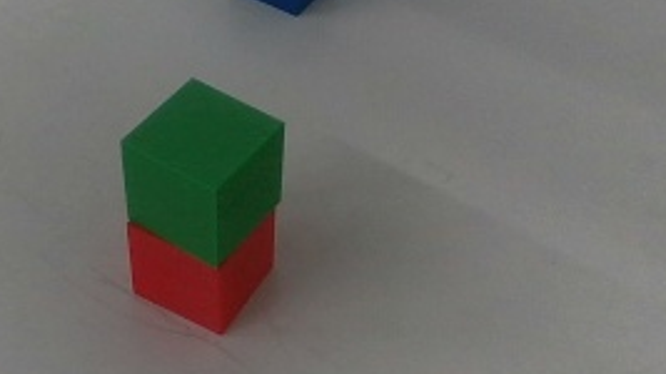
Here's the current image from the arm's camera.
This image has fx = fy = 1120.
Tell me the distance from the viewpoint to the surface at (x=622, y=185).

0.610 metres

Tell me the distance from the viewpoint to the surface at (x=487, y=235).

0.576 metres

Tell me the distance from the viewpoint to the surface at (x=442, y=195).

0.591 metres

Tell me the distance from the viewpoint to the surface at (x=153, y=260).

0.503 metres

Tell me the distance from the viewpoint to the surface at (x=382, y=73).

0.654 metres

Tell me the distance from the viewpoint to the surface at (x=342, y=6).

0.696 metres

